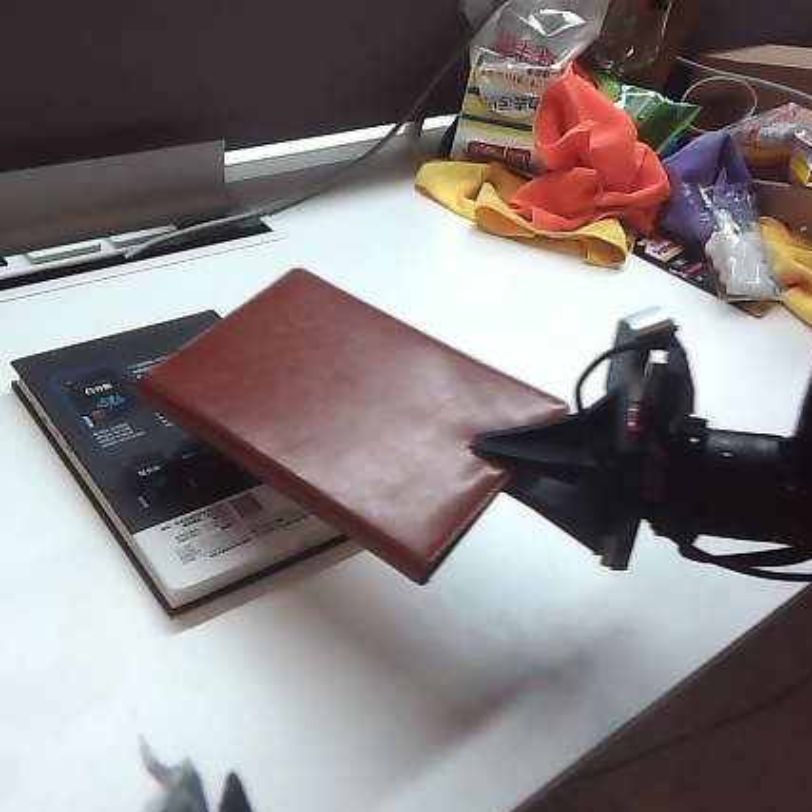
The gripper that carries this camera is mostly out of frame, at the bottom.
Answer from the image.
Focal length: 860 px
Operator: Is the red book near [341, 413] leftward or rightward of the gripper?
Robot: right
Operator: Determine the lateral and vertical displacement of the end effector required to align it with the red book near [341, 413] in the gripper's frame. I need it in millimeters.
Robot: right 36 mm / down 149 mm
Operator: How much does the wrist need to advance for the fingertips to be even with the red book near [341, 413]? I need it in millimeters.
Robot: 404 mm
